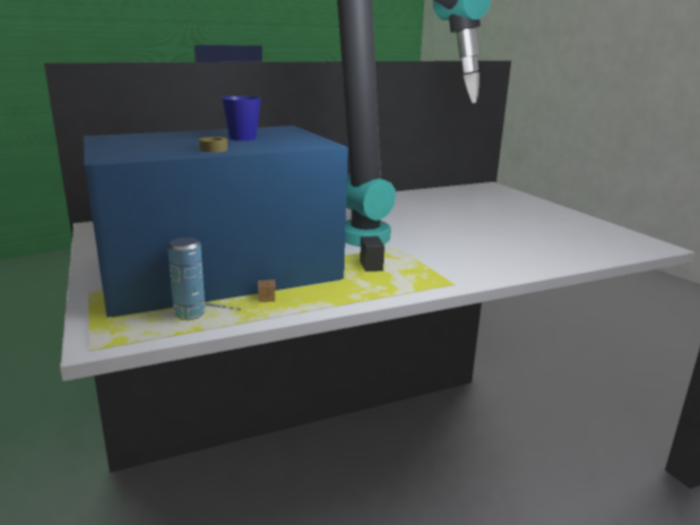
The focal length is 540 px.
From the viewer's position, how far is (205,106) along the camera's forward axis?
4.652 feet

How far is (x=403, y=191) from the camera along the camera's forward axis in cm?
175.9

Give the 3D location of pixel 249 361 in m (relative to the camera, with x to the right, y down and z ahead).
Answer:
(-0.325, 0.319, 1.756)

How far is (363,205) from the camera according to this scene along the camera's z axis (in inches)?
48.38

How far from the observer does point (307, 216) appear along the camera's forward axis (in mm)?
1008

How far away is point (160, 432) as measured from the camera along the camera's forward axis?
1.712m

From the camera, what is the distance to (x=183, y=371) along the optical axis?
65.76 inches

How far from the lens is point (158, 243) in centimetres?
90.6

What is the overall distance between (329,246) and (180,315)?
12.18 inches

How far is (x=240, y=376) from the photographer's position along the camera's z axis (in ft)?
5.778

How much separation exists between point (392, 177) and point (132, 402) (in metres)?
1.062

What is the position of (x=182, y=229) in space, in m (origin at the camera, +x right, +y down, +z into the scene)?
(-0.285, -0.057, 0.914)

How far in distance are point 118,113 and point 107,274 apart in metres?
0.625

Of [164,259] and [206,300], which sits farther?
[206,300]

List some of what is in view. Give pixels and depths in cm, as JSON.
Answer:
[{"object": "box", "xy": [372, 254], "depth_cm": 111.8}, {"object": "cup", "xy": [241, 117], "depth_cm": 102.0}, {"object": "can", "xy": [187, 278], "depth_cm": 88.4}]

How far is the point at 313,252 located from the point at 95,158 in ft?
1.367
